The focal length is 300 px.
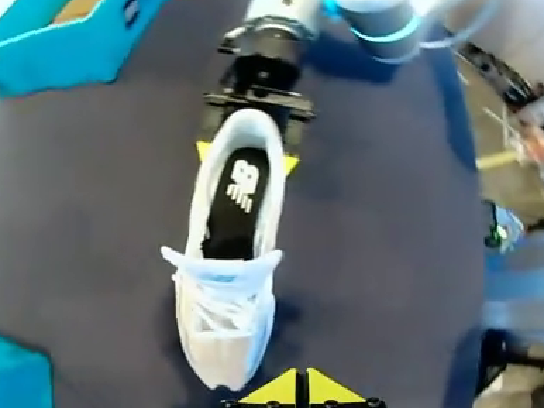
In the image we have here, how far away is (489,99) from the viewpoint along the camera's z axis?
5.549 ft

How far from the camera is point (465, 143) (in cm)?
46.7

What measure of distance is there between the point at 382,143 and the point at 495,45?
2.357 metres

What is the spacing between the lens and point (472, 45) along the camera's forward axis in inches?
70.44

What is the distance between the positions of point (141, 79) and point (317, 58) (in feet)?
0.949

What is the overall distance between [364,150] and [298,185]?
12.0cm

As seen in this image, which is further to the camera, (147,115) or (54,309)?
(147,115)

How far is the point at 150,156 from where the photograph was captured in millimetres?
378

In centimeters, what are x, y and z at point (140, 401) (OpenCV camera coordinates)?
(-17.0, 22.8, 27.9)

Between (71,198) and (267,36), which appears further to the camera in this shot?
(71,198)

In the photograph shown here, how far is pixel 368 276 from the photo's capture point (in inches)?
14.32

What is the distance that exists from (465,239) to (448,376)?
0.220 metres

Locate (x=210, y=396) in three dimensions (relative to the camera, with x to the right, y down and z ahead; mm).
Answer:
(-79, 221, 294)

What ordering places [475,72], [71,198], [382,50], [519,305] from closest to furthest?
[71,198], [382,50], [519,305], [475,72]

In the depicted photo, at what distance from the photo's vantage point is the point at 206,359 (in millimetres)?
253

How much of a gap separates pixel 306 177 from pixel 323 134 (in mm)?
75

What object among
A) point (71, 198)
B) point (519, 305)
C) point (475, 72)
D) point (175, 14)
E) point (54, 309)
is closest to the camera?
point (54, 309)

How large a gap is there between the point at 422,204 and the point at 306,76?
269mm

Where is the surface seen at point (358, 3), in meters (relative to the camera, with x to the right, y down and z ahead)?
(0.096, -0.255, 0.299)

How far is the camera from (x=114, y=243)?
0.337m

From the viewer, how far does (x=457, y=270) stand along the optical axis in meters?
0.384

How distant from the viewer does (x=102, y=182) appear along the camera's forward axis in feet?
1.176
